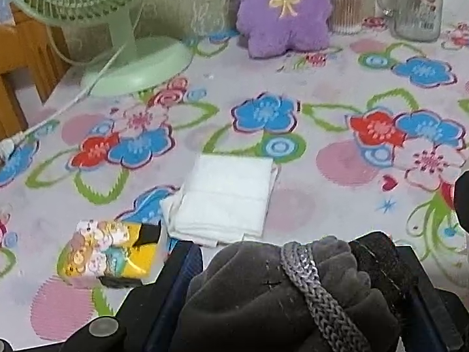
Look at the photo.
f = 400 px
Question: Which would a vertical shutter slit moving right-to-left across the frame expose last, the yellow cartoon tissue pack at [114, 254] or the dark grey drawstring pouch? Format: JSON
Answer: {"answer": "the yellow cartoon tissue pack"}

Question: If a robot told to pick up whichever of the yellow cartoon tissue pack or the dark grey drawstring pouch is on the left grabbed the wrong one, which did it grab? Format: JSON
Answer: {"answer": "the dark grey drawstring pouch"}

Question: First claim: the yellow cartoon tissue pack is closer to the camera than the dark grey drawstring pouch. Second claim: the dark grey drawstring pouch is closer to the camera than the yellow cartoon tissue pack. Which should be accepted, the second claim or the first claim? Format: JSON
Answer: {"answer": "the second claim"}

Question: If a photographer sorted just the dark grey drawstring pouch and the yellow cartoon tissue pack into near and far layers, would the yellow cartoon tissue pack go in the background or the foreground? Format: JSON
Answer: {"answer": "the background"}

